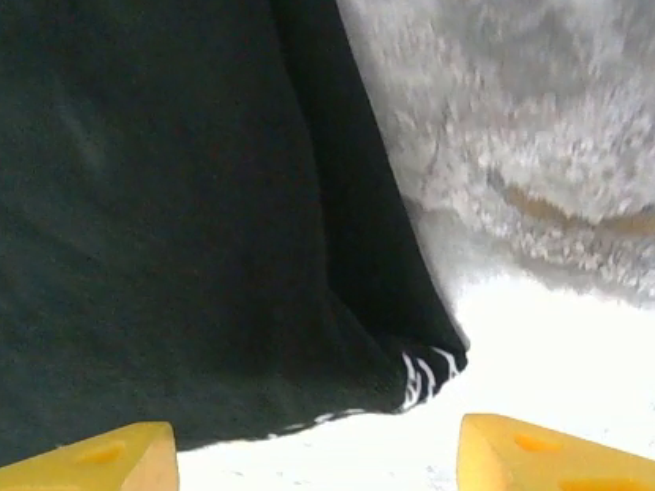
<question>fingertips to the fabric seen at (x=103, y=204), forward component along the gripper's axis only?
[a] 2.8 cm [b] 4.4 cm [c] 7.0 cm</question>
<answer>b</answer>
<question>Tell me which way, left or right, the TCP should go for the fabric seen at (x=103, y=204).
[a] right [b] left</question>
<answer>b</answer>
